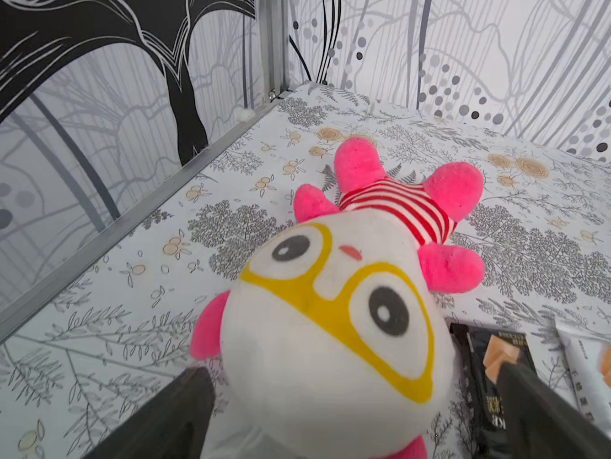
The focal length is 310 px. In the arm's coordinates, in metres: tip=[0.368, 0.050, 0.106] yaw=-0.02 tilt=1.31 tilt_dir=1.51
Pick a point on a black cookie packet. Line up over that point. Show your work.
Black cookie packet: pixel (473, 337)
Going straight down, the gripper lands at: (335, 411)
Gap right in the picture ≈ 0.099 m
Gap up in the picture ≈ 0.060 m
Picture right, in the arm's axes = (cos(yaw), sin(yaw)) = (cos(-0.02), sin(-0.02)) = (1.000, -0.020)
Picture up, in the arm's axes = (-sin(yaw), cos(yaw)) = (0.020, 1.000)
Move = gap right · picture right + gap up · picture up = 0.099 · (1.000, -0.020) + 0.060 · (0.020, 1.000) = (0.100, 0.058) m
New position = tip + move = (0.368, 0.050) + (0.100, 0.058) = (0.468, 0.108) m
Length of the move = √(0.100² + 0.058²) = 0.116 m
Lined up to begin with (within 0.02 m)? 0.116 ≥ 0.02, so no
